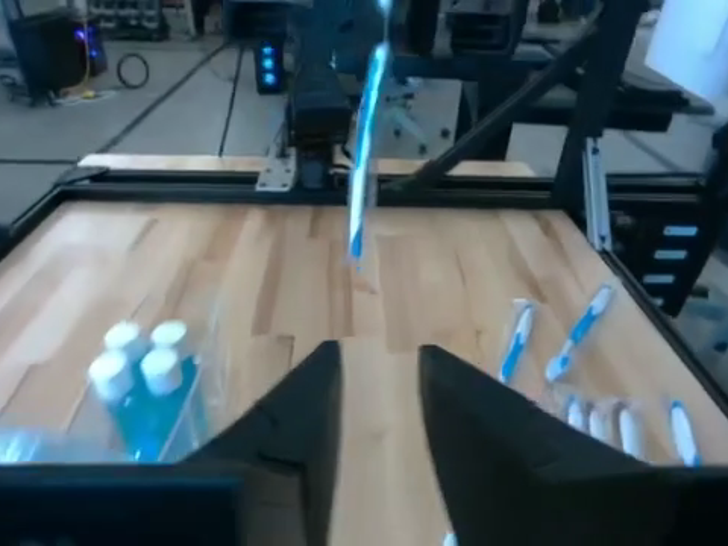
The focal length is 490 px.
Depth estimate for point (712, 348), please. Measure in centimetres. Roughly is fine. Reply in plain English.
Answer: The camera is separated from point (712, 348) by 171 cm.
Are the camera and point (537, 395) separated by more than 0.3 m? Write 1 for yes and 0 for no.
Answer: 1
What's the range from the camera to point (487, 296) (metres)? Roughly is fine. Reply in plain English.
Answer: From the viewpoint of this photo, point (487, 296) is 0.54 m away.
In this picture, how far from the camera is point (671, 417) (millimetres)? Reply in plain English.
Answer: From the lens, point (671, 417) is about 407 mm away.
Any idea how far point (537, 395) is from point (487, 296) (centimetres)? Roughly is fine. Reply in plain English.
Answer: The distance separating point (537, 395) and point (487, 296) is roughly 14 cm.
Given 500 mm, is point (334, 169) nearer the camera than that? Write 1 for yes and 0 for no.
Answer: 0
